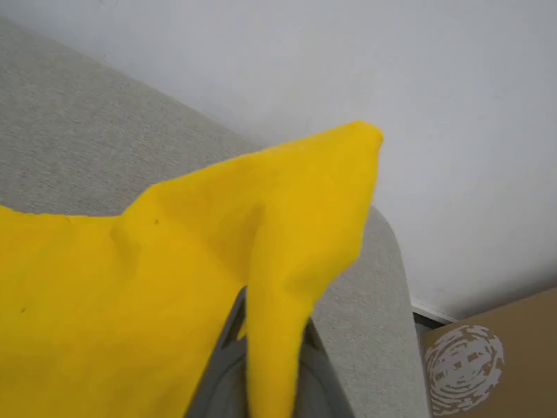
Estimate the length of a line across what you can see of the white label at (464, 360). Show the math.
Physical size ≈ 17.2 cm
Endpoints: (459, 327), (471, 406)
Size in the image = sqrt((471 - 459)^2 + (406 - 327)^2) = 80 px
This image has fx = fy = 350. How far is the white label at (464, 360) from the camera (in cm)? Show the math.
Distance = focal length * physical size / size in the image = 350 * 17.2 / 80 = 75.2 cm
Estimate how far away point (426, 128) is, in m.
0.489
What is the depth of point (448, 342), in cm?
81.9
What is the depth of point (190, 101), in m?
0.495
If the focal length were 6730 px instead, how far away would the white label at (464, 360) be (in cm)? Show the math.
Distance = focal length * physical size / size in the image = 6730 * 17.2 / 80 = 1447.0 cm
